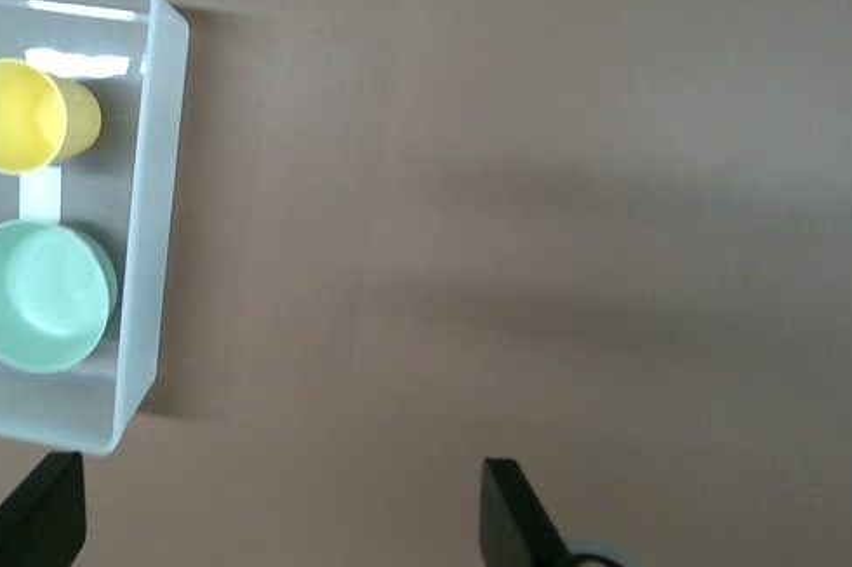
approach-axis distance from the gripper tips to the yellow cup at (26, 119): 35.6 centimeters
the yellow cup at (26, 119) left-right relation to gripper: Left
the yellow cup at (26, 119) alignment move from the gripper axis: Left 21.8 centimeters, up 12.4 centimeters
